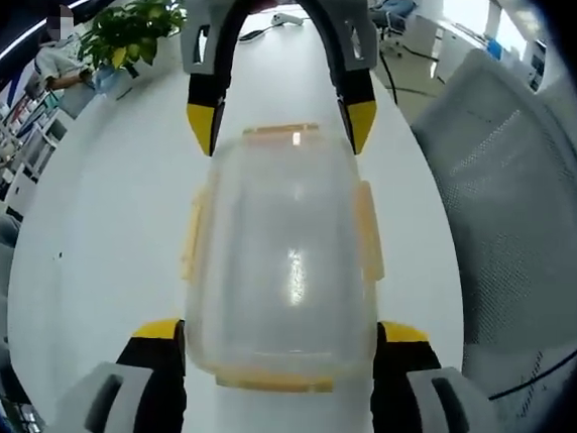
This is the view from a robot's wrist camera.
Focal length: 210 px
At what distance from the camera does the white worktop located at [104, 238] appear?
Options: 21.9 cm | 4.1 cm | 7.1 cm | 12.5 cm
21.9 cm

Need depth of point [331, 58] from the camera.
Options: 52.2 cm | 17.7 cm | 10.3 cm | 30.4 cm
10.3 cm

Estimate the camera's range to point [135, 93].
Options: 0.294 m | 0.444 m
0.444 m

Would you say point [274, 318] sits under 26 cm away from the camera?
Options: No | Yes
Yes

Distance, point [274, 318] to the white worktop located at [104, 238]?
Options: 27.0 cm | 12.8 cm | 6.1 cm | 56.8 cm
27.0 cm

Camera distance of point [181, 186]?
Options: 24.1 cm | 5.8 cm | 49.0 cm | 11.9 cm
24.1 cm

